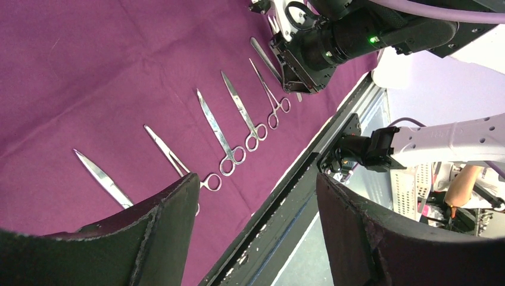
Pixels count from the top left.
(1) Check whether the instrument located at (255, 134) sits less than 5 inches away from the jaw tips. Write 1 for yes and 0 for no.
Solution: 0
